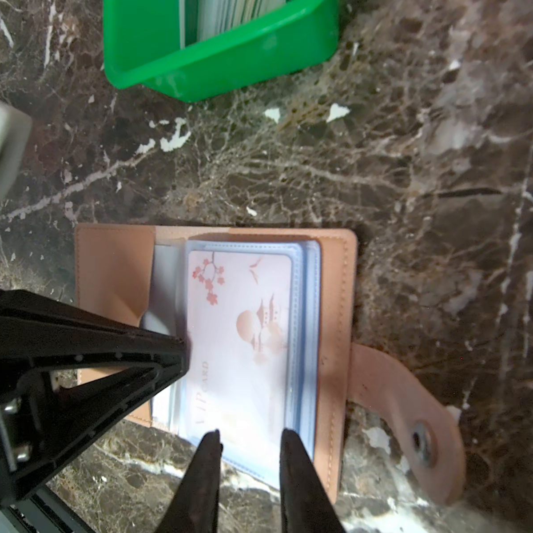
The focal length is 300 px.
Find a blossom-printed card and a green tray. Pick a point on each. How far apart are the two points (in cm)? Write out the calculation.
Blossom-printed card: pixel (240, 284), depth ≈ 13.1 cm
Green tray: pixel (290, 39), depth ≈ 10.1 cm
Difference in the image plane ≈ 8.0 cm
Depth difference = 13.1 − 10.1 = 3.0 cm
Straight-line distance = √(difference in the image plane² + depth difference²) = √(8.0² + 3.0²) = 8.5 cm
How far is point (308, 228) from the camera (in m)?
0.124
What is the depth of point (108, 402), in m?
0.133
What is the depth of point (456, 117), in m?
0.099
